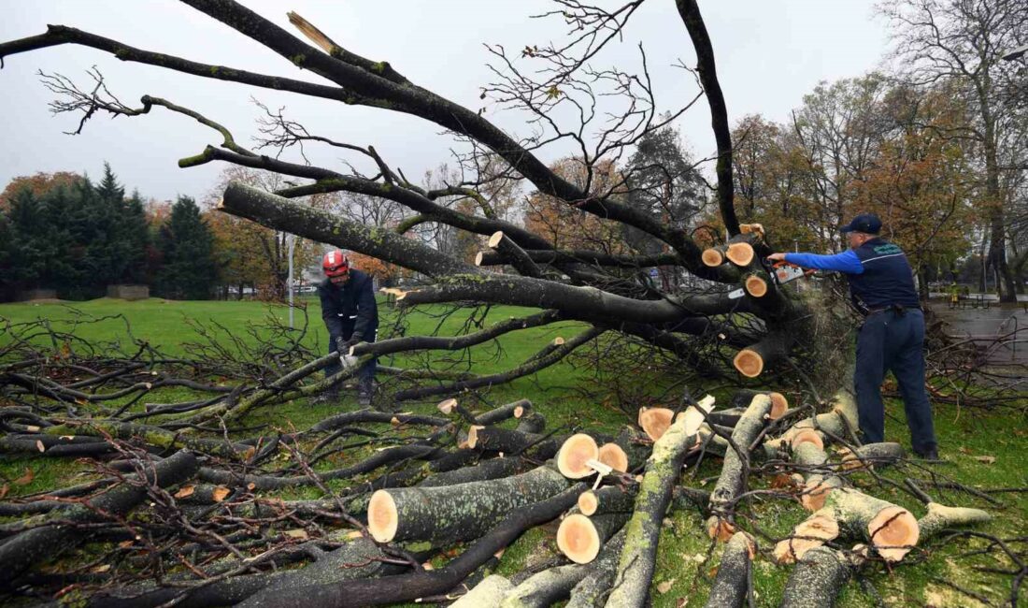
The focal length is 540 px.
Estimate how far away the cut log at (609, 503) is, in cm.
250.0
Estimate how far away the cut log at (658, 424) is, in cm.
320.7
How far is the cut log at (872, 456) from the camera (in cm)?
321.7
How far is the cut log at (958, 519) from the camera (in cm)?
253.7
